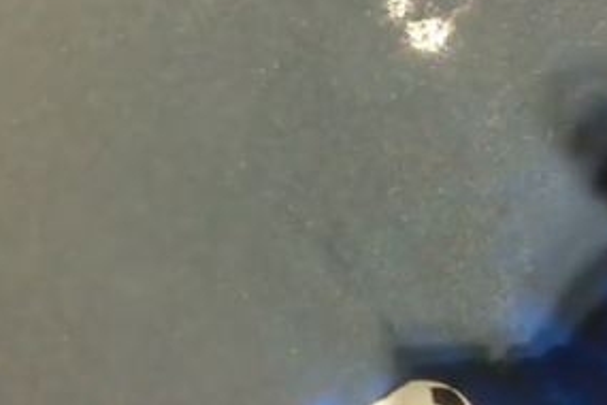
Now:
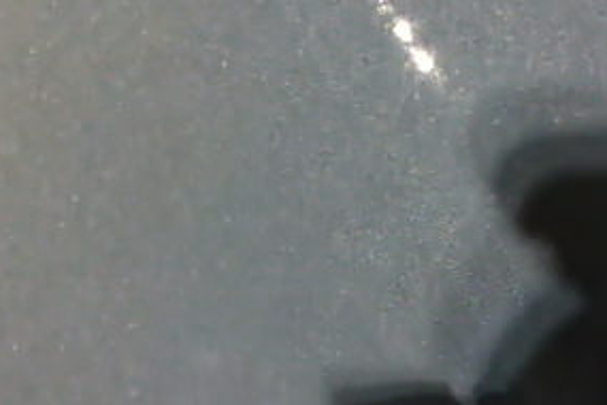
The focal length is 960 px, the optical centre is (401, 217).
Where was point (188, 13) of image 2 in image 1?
out of view
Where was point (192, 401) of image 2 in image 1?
[124, 328]
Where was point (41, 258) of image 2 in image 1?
out of view
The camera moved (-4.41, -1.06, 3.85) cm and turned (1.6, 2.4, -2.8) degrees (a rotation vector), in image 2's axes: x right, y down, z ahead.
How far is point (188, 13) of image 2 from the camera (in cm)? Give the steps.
Same point in image 1: out of view, so can't triangulate
Depth ≈ 24.0 cm
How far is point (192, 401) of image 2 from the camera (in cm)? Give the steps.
Same point in image 1: (124, 328)
Lens distortion: small
Corrected for the turn = (124, 328) rotated by (-1.6, -2.4, 2.8) degrees = (73, 342)
Disparity in x = 73 − 192 = -119 px
Pixels from centre = 73 − 401 = -328 px
Depth = (focal length × move right − pixels from centre × move ahead) ÷ disparity = (960 × (-4.41) − (-328) × 3.85) ÷ (-119) = (-4233.6 − (-1262.8)) ÷ (-119) = -2970.8 ÷ (-119) = 25.0 cm
